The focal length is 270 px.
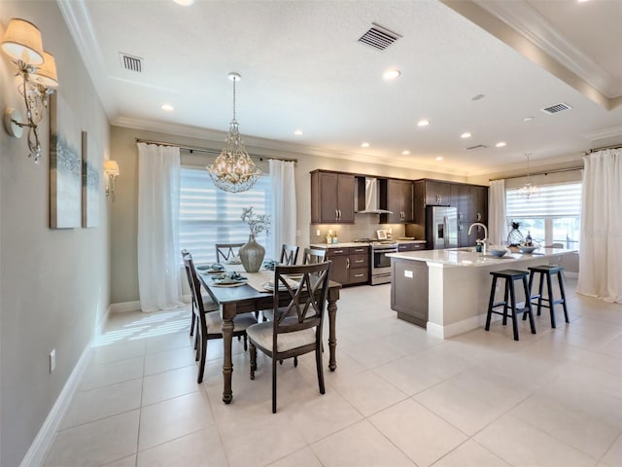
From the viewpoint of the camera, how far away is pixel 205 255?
4.75 meters

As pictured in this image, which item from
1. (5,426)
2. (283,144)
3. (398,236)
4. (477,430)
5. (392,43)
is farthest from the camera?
(398,236)

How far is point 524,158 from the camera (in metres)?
6.49

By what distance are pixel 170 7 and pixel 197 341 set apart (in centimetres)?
284

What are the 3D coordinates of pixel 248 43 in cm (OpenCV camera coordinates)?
(-55, -167, 239)

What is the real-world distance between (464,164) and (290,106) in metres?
5.62

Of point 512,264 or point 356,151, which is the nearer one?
point 512,264

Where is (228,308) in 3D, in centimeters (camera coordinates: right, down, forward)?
(-60, 55, 198)

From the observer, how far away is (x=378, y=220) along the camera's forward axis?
263 inches

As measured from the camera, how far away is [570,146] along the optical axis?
5.55 metres

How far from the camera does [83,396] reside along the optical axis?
208cm

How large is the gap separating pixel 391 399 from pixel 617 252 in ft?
16.9

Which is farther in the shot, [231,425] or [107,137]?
[107,137]

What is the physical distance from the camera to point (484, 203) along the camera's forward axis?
25.5ft

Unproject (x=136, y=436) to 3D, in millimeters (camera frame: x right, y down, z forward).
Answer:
(-1082, 1257, 1688)

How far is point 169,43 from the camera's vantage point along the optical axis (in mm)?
2385

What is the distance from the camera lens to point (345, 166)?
6172 millimetres

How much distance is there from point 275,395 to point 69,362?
1632 mm

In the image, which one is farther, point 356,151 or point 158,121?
point 356,151

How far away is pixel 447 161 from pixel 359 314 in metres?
5.07

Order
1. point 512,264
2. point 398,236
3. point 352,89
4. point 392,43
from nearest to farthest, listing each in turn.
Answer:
1. point 392,43
2. point 352,89
3. point 512,264
4. point 398,236

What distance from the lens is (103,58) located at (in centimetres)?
261

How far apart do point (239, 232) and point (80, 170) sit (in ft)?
9.15
